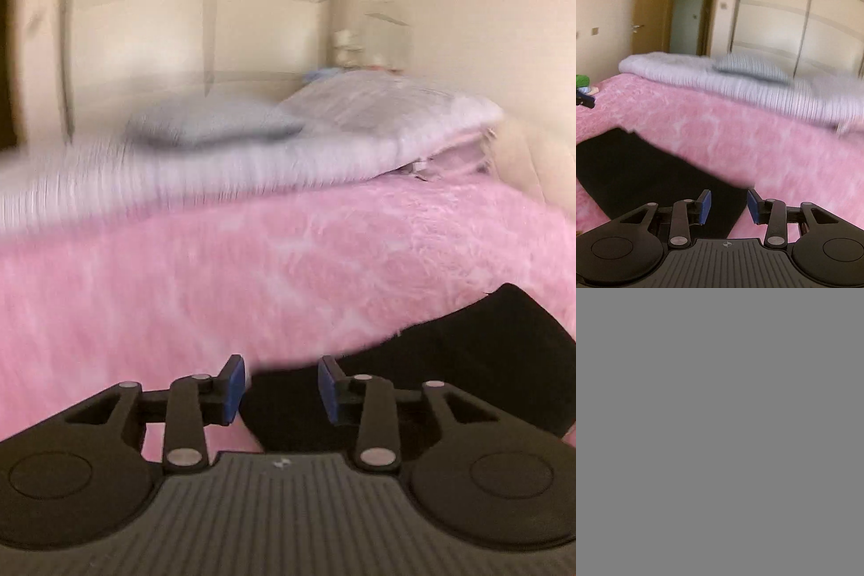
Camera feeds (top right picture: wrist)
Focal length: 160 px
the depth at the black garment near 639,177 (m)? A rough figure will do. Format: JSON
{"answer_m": 0.30}
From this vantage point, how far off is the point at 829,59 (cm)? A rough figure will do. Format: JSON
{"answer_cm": 129}
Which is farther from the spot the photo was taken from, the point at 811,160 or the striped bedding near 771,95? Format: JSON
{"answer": "striped bedding near 771,95"}
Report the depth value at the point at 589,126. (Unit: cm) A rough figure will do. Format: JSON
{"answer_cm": 46}
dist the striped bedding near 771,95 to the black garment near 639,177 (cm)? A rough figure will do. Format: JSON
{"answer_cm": 59}
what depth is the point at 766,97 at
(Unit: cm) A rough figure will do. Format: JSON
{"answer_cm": 67}
